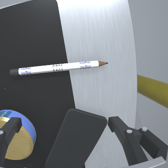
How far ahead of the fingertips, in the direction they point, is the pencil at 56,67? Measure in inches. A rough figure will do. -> Approx. 3 inches
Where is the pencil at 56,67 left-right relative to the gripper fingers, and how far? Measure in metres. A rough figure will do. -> Left: 0.01 metres
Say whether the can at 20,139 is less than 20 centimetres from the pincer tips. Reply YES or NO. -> YES
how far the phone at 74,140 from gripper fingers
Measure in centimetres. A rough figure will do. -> Approx. 10 centimetres
